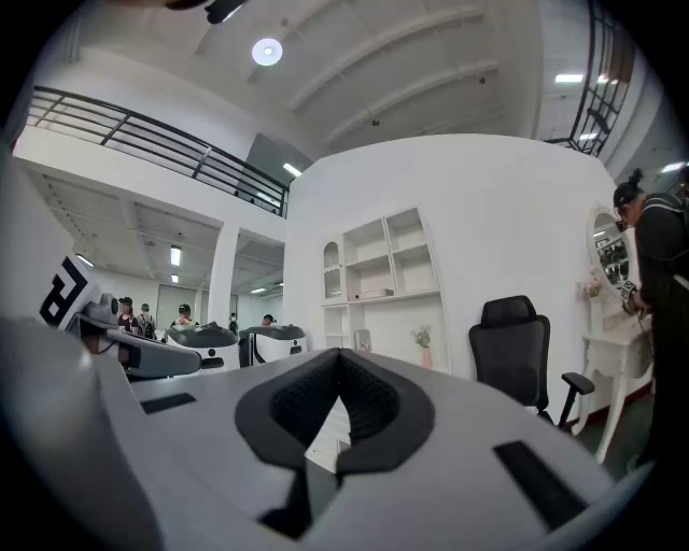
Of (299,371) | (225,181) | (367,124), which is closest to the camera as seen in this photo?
(299,371)

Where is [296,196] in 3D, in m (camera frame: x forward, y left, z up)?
(2.783, 0.858, 1.364)

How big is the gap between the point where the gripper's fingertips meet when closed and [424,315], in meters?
1.28

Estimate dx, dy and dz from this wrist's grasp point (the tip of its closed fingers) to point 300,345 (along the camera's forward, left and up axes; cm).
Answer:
(147.4, 43.5, -73.9)

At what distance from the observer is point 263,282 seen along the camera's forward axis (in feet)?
18.61

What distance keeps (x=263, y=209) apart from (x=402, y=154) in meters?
2.21

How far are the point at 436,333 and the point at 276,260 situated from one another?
3.70 m

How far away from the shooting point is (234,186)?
2376 millimetres

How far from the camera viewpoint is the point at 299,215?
2.52 m

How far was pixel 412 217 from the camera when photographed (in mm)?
1281

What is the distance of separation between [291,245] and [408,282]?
1859 millimetres

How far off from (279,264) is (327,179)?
2608mm

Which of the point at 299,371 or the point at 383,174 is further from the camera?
the point at 383,174

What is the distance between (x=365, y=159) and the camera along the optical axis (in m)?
1.93

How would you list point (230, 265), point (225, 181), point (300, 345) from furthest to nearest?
point (225, 181)
point (230, 265)
point (300, 345)

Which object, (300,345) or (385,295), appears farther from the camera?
(300,345)

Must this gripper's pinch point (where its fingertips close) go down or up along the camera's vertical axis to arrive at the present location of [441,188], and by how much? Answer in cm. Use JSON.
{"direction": "up", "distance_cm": 79.5}

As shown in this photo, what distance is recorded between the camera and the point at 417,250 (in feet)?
3.76

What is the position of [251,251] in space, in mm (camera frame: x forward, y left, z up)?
(3203, 1967, 409)

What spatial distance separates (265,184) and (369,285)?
2.87 m

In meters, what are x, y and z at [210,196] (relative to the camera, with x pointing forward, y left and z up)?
(1.780, 1.853, 1.034)

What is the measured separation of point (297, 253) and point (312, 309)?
88.8cm

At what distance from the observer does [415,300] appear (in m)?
1.24

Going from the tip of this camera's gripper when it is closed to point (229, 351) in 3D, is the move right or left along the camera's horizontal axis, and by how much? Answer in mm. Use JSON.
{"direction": "left", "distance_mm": 857}

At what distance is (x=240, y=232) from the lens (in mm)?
2227

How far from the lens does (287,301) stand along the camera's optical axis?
221.9cm

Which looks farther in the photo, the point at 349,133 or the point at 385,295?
the point at 349,133
